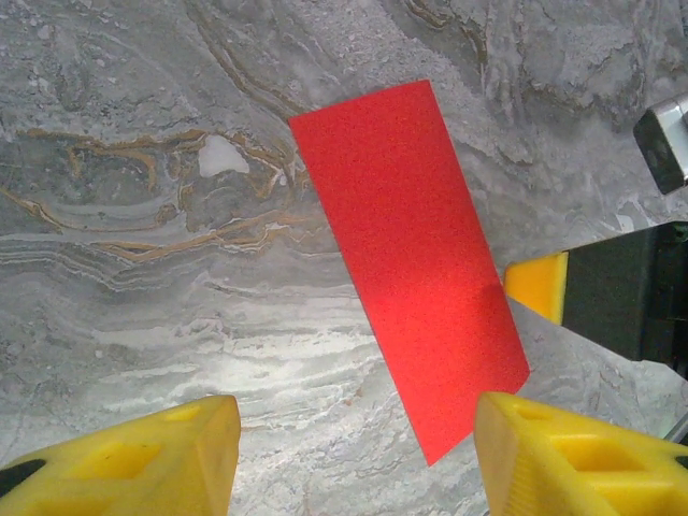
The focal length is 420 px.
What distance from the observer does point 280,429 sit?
0.185 meters

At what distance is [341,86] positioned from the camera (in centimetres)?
21.6

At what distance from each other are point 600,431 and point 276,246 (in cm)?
14.6

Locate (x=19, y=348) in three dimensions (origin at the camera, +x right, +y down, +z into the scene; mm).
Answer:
(-109, 30, 137)

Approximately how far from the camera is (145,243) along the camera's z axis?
0.527 ft

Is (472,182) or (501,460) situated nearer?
(501,460)

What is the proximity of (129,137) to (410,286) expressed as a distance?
0.151 metres

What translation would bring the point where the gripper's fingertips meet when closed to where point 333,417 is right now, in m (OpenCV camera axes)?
(-0.009, 0.040, 0.107)

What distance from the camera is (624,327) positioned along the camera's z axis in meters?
0.187

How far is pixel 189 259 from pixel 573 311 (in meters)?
0.172

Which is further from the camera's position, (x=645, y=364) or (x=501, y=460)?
(x=645, y=364)

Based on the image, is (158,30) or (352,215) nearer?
(158,30)

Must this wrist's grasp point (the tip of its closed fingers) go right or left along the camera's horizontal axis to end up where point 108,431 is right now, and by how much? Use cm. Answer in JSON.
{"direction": "left", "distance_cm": 4.3}

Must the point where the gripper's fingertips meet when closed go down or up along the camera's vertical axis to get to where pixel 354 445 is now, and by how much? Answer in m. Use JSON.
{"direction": "down", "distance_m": 0.056}

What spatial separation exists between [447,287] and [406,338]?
0.042 meters

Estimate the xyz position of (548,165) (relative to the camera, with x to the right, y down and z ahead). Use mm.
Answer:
(150, -70, 315)

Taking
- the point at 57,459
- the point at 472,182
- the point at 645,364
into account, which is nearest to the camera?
the point at 57,459

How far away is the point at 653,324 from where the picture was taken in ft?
0.610

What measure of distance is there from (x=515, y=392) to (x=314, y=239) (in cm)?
17.5

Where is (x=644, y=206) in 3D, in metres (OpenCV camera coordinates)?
(0.283, -0.050, 0.400)

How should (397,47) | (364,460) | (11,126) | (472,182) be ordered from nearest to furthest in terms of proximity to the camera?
(11,126)
(364,460)
(397,47)
(472,182)

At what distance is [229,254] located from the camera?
0.178 m

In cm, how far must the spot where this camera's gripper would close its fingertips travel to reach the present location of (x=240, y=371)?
9.7

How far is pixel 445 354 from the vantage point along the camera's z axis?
0.797 feet

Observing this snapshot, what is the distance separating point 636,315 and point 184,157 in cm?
20.6

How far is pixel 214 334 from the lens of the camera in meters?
0.172

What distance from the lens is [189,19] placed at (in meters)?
0.176
